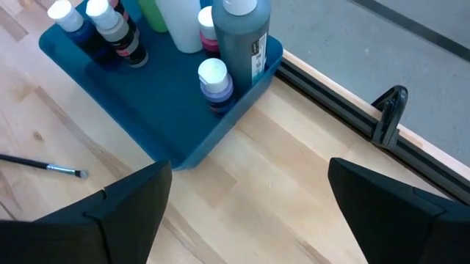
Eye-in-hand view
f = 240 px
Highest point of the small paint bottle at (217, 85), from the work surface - 100 mm
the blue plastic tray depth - 328 mm
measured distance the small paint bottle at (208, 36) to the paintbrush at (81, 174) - 232 mm
